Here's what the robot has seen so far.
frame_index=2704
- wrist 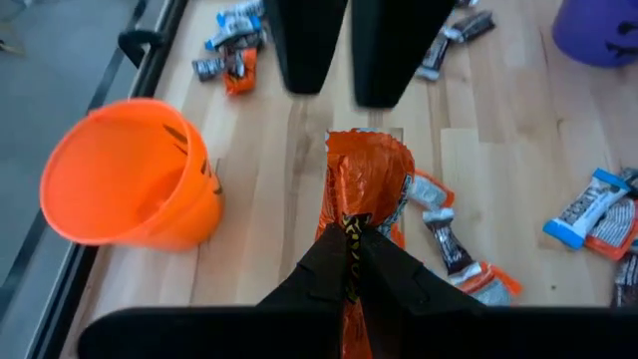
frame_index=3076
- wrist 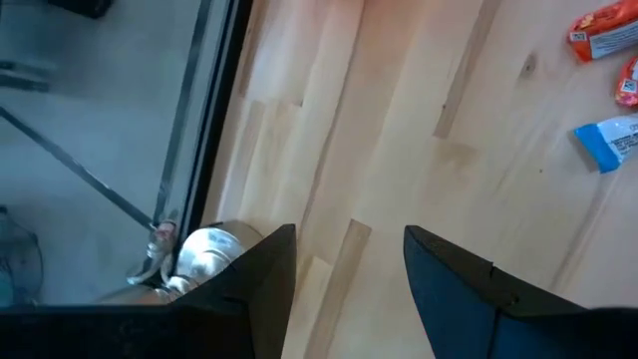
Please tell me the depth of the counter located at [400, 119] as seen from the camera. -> About 28.0 cm.
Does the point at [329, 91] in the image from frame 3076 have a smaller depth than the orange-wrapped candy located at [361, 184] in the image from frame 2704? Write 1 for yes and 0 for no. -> 0
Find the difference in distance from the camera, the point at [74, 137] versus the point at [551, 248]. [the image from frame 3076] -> About 193.5 cm.
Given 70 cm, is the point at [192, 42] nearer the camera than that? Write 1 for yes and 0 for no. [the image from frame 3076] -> 0
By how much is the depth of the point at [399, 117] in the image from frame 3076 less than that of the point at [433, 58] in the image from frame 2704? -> 14.1 cm.
